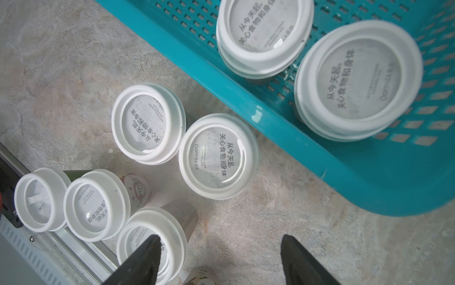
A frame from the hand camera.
Q: Locate the white-lidded yogurt cup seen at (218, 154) relative to the gripper fingertips. Express the answer as x, y, z in m on the camera axes x right, y down, z forward.
A: (-0.002, -0.047, 0.048)
